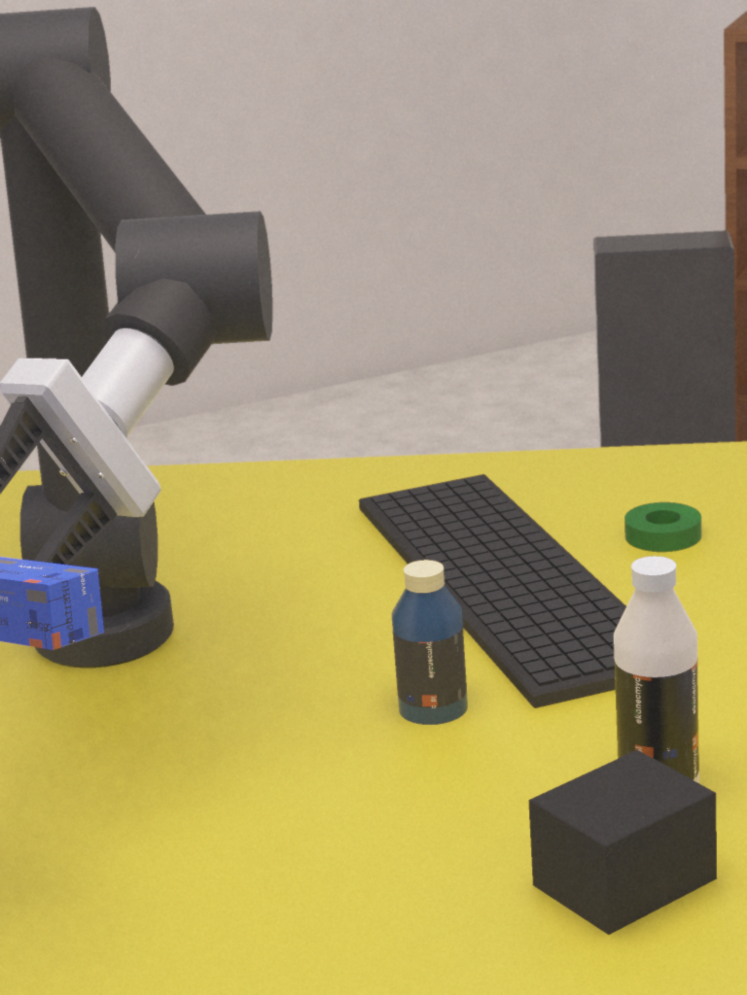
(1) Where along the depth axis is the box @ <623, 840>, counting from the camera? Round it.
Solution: about 1.3 m
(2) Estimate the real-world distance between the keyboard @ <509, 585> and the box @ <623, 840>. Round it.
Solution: about 0.5 m
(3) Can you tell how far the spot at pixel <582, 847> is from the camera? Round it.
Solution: about 1.3 m
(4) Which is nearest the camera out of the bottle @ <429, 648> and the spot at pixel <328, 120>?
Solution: the bottle @ <429, 648>
